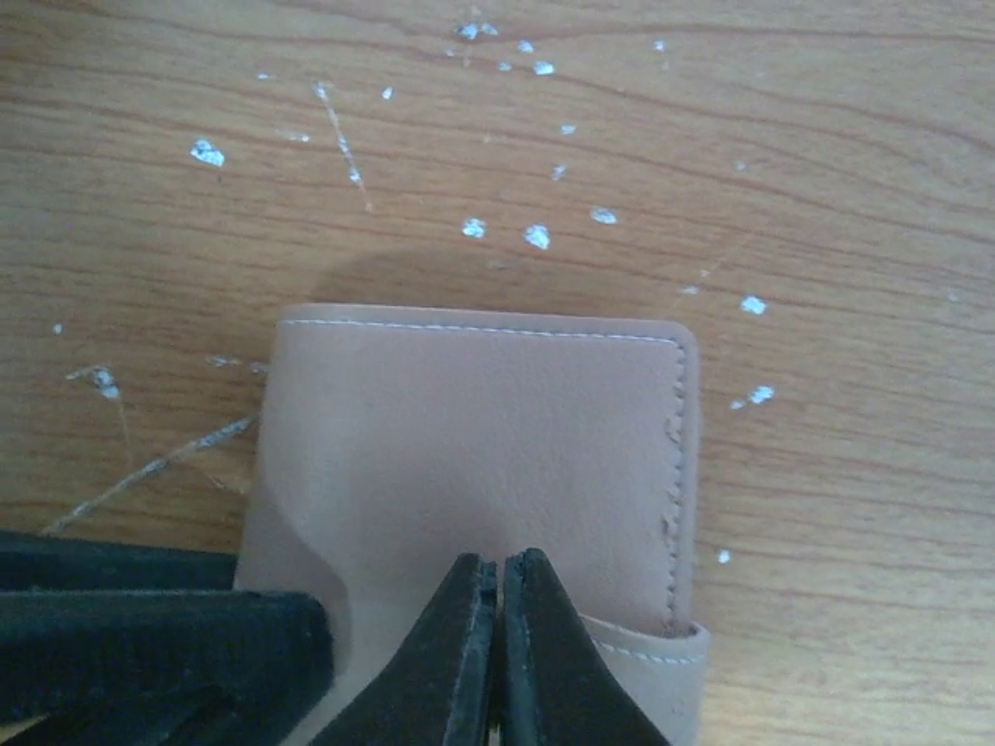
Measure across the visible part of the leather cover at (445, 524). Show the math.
True size: about 7.4 cm
Edge pixels: (246, 523), (694, 526)
Size in pixels = sqrt((694 - 246)^2 + (526 - 523)^2) = 448 px
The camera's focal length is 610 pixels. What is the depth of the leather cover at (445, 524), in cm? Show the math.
Depth = focal length * true size / size in pixels = 610 * 7.4 / 448 = 10.1 cm
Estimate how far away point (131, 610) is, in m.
0.070
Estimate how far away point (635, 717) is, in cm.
5.1
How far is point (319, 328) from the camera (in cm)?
9.8
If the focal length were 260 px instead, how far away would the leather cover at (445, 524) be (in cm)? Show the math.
Depth = focal length * true size / size in pixels = 260 * 7.4 / 448 = 4.3 cm
